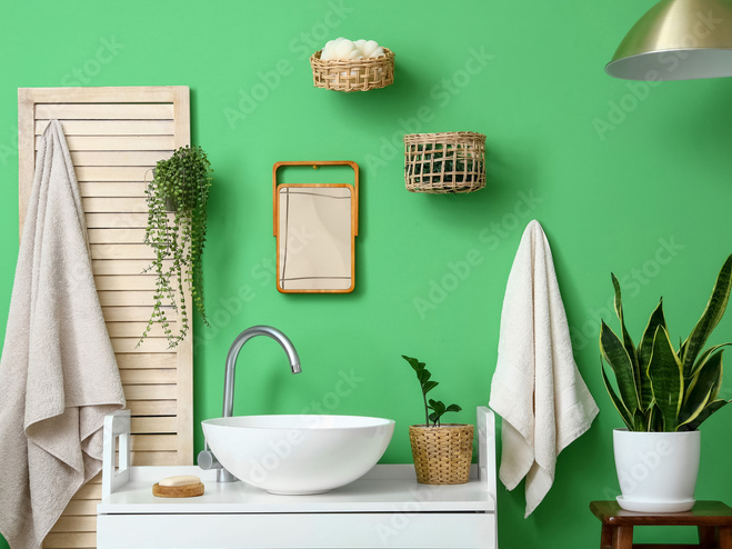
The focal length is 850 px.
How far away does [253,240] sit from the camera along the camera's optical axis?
86.1 inches

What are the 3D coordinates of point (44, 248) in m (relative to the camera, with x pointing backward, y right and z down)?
(-2.08, -0.79, -0.06)

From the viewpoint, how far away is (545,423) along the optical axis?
6.69 feet

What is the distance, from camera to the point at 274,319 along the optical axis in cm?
218

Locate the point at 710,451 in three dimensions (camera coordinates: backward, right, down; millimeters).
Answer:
(-2151, 867, 447)

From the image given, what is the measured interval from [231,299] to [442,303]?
0.54 metres

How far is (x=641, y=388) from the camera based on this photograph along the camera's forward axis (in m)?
1.90

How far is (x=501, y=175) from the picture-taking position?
2.19 meters

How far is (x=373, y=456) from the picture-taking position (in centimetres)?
183

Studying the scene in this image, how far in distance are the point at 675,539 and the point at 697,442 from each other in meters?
0.41

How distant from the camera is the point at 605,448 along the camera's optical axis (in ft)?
7.06

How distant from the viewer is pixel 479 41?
220 cm

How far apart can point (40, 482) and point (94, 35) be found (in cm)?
114

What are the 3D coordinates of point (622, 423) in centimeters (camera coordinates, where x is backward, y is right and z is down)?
(-216, 65, 38)

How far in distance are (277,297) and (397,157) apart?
473 millimetres

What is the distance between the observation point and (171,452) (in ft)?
7.06

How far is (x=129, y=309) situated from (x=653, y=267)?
1.34 m

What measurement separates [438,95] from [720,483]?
1216 millimetres
